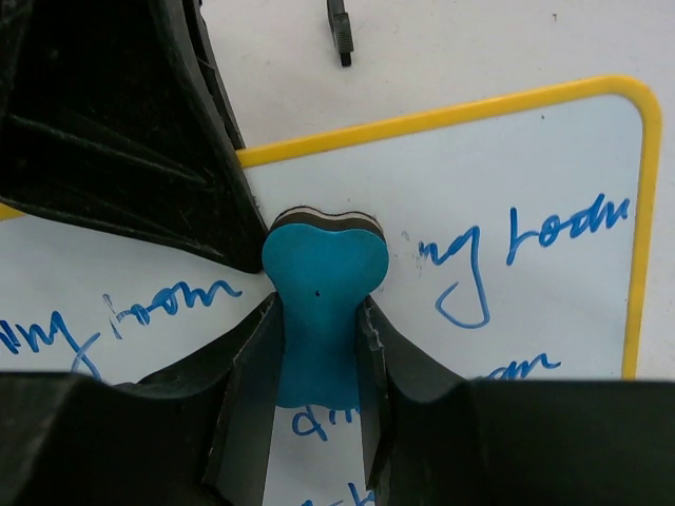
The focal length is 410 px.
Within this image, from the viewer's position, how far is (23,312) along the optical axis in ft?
0.484

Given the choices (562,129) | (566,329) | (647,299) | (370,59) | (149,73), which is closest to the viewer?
(149,73)

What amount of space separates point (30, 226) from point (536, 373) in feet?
0.645

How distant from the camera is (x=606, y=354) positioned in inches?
6.67

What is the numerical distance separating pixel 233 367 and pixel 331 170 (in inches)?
2.93

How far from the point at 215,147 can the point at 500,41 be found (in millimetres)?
344

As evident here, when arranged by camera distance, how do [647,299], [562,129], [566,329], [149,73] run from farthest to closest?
[647,299], [566,329], [562,129], [149,73]

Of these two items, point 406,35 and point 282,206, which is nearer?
point 282,206

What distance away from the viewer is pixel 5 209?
0.134 meters

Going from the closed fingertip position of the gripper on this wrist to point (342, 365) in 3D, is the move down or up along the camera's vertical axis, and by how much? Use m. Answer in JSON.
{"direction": "down", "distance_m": 0.020}

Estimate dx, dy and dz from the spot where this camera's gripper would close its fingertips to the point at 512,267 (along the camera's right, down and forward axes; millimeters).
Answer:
(70, -14, 2)

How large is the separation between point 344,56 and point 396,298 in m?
0.279

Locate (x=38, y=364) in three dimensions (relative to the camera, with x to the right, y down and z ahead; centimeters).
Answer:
(-11.4, 4.0, 15.6)

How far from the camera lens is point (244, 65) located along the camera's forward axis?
379mm

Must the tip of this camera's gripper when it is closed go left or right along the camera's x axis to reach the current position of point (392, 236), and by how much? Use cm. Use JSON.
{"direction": "right", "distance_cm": 2.5}

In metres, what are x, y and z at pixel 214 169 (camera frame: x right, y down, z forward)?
(-0.035, -0.026, 0.117)

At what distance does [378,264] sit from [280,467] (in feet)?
0.378

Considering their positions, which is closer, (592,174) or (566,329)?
(592,174)

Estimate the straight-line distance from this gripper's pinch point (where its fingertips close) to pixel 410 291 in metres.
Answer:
0.034

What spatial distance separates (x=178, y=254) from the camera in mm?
143

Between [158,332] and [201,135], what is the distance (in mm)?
80

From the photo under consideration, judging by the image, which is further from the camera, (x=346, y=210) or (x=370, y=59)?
(x=370, y=59)

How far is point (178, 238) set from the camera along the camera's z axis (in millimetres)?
127

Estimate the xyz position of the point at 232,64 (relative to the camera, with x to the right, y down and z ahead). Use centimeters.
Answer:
(-9.8, -18.1, 38.1)

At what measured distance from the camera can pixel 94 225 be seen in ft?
0.386

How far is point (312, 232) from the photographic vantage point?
121mm

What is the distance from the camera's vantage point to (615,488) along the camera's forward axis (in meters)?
0.029
